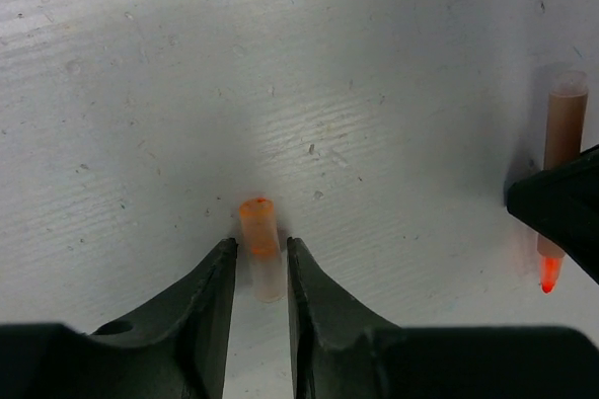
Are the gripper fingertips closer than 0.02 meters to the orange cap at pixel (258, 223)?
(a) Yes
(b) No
a
